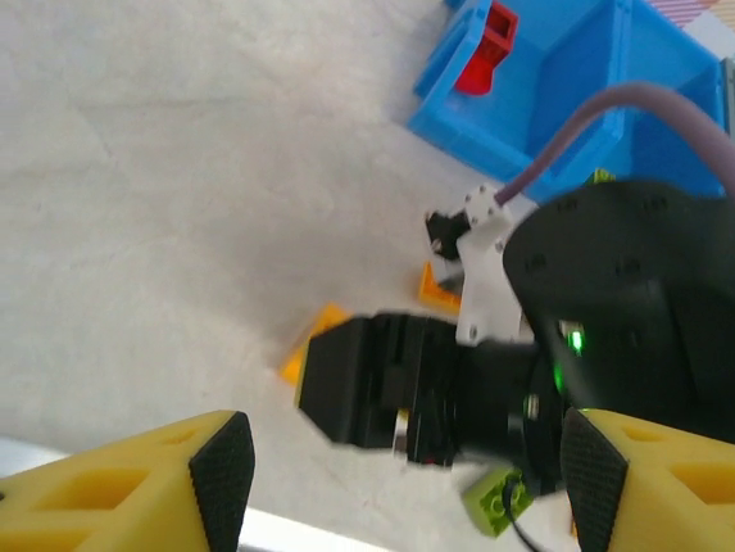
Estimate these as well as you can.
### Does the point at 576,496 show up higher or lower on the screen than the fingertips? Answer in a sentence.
The point at 576,496 is lower in the photo.

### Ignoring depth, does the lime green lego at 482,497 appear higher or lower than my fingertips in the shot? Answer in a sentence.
The lime green lego at 482,497 is lower in the shot.

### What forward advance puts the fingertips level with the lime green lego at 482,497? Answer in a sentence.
The axial distance from the jaws to the lime green lego at 482,497 is 0.185 m.

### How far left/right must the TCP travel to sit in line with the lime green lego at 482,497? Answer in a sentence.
Compared with the fingertips, the lime green lego at 482,497 sits off to the side by 0.059 m right.

